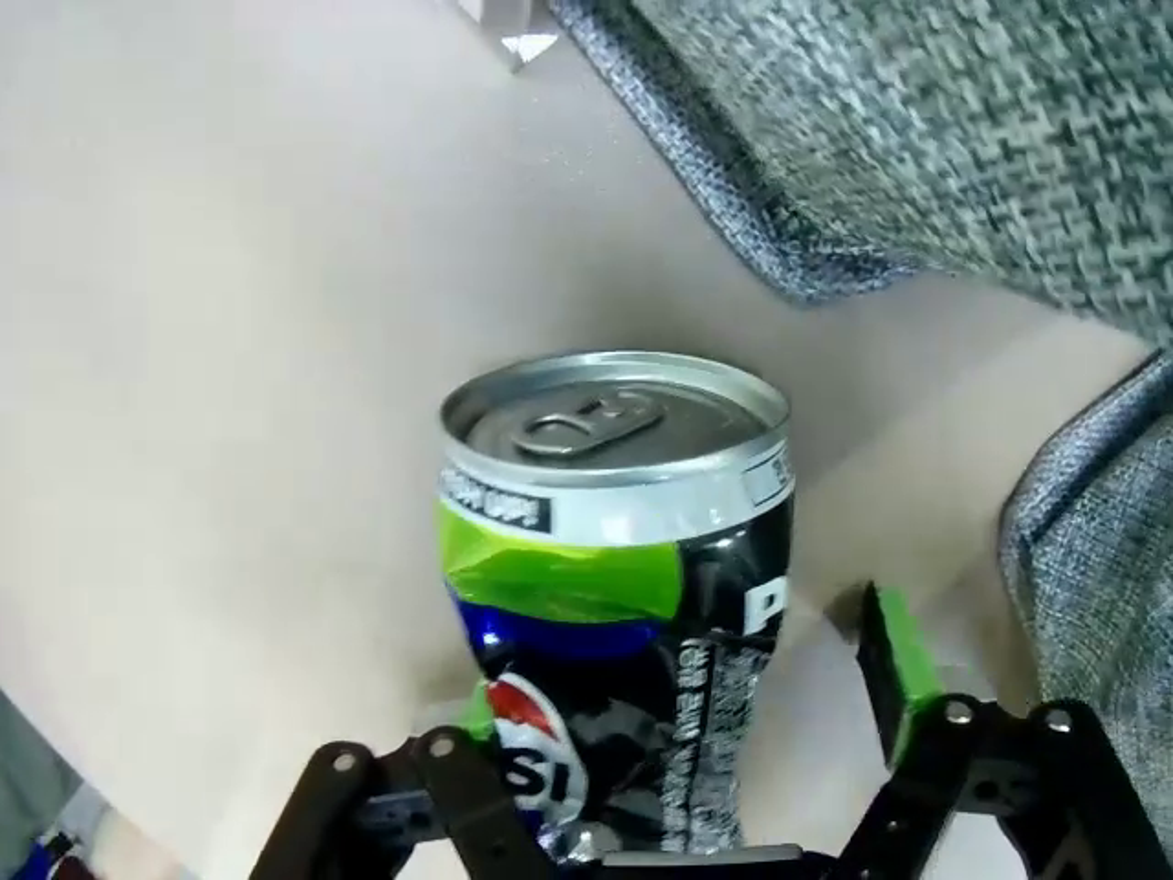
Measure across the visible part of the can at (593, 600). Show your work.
Physical size ≈ 4.3 cm
Opposite edges: (455, 598), (785, 603)
Apparent size = √((785 - 455)² + (603 - 598)²) = 330 px
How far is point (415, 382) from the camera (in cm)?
12.6
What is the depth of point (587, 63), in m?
0.10
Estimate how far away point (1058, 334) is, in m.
0.11
